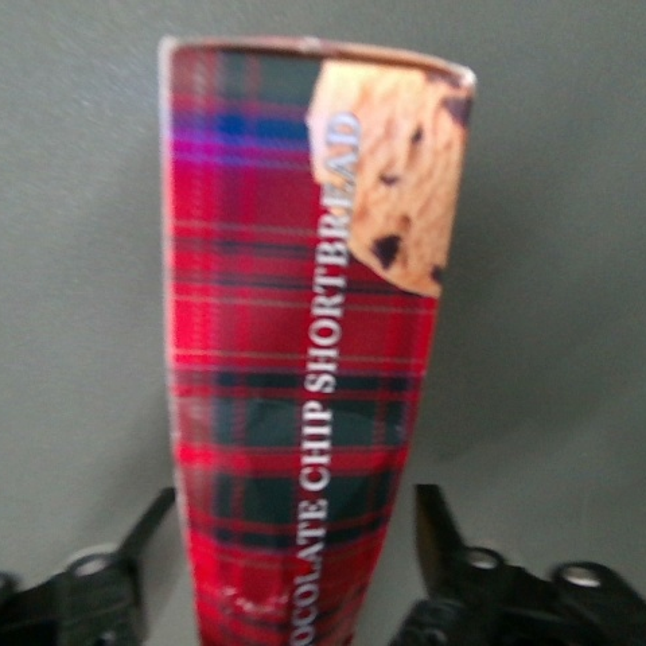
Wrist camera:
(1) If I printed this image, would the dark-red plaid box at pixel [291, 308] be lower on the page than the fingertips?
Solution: No
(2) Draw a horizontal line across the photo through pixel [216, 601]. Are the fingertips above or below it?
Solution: Above
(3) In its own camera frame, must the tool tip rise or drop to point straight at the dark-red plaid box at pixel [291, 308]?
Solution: Up
